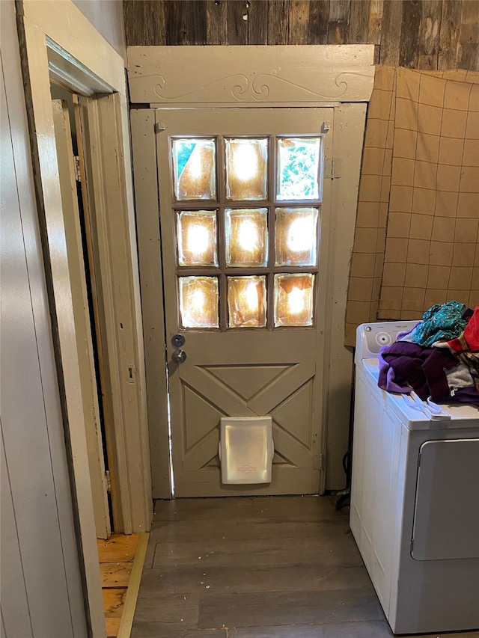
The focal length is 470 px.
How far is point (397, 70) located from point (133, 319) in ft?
5.17

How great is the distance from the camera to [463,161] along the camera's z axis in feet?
6.95

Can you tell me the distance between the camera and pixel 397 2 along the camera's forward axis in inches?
79.5

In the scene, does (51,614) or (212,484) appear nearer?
(51,614)

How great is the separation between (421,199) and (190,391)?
4.77 feet

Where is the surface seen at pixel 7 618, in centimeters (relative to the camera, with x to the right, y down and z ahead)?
(-43, 56, 88)

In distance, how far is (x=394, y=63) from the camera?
2.07 metres

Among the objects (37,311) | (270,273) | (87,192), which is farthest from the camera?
(270,273)

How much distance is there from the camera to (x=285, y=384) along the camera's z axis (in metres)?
2.43

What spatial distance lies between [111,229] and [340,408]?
144 centimetres

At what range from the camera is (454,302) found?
1843 mm

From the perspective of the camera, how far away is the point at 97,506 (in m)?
2.22

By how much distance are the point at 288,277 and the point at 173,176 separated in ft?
2.36

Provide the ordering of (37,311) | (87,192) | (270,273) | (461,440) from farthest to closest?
(270,273) > (87,192) > (461,440) > (37,311)

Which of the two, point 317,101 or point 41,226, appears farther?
point 317,101

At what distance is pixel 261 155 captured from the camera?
2154 mm

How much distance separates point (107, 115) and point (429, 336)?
150cm

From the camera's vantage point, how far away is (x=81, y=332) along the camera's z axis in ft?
6.53

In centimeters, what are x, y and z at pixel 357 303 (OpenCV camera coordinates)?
(57, -8, 229)

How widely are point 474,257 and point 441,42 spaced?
97cm

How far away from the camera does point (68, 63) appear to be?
1.35 m

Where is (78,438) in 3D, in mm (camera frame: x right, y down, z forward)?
(-434, 324, 1271)

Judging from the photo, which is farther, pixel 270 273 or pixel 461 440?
pixel 270 273
